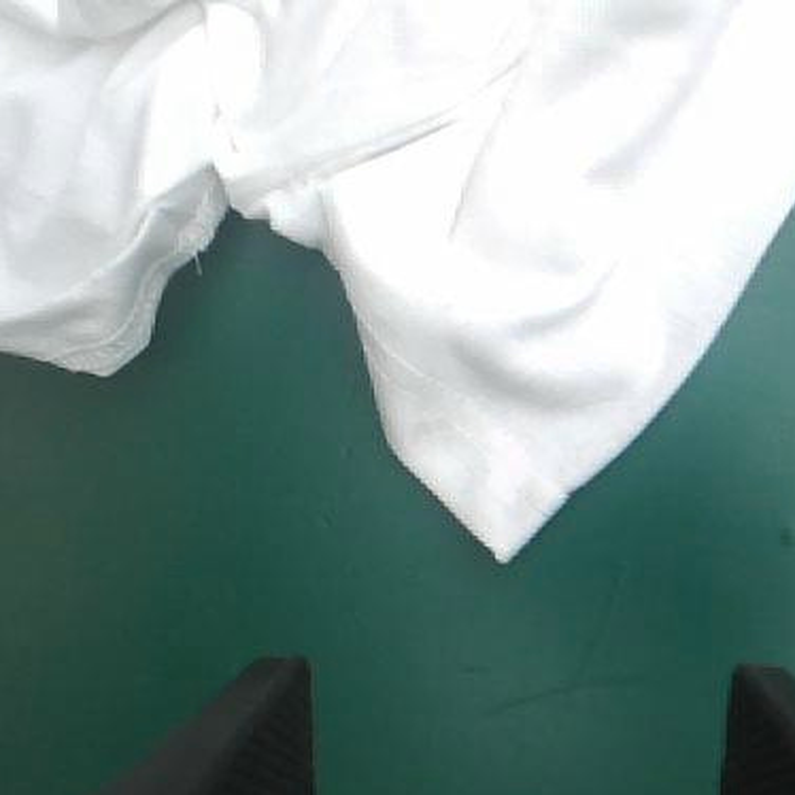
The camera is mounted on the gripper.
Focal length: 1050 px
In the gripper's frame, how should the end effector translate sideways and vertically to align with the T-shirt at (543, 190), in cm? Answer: 0.6 to the right, 4.8 up
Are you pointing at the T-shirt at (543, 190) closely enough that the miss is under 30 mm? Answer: No.
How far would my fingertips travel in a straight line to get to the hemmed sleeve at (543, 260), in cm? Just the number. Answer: 12.5
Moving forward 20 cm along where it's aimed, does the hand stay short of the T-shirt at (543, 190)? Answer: No.
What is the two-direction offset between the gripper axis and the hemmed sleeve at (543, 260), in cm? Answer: 0.6 to the right, 3.5 up
